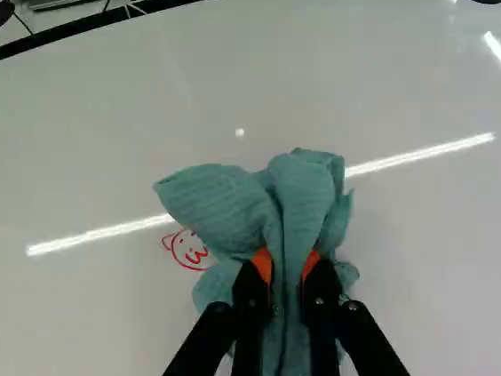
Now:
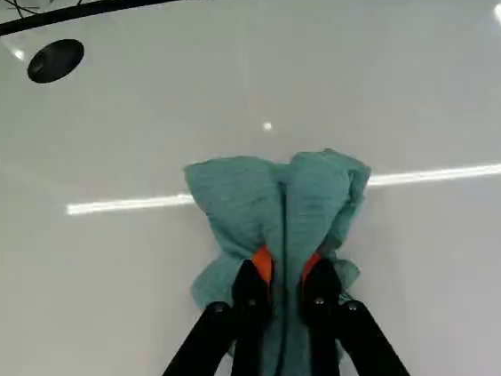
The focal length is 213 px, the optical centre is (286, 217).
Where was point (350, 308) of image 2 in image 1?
on the gripper
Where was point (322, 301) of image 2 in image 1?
on the gripper
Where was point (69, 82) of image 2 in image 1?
out of view
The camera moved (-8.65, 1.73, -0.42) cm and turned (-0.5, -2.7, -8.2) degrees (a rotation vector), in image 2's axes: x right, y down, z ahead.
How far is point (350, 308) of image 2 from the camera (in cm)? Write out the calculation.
Match in image 1: it moves with the camera, so can't triangulate
Estimated depth ≈ 12.3 cm
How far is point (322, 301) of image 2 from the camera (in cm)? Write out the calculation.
Match in image 1: it moves with the camera, so can't triangulate
Estimated depth ≈ 12.6 cm
